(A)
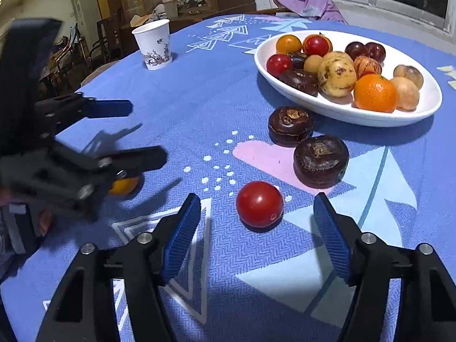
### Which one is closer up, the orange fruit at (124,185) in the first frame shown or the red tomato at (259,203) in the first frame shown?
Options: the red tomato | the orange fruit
the red tomato

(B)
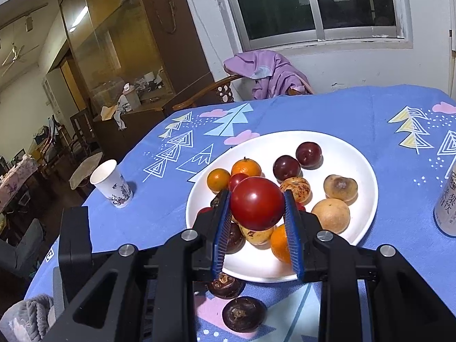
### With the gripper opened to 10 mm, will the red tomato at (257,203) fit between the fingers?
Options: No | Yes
No

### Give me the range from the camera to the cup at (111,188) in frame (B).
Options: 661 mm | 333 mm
333 mm

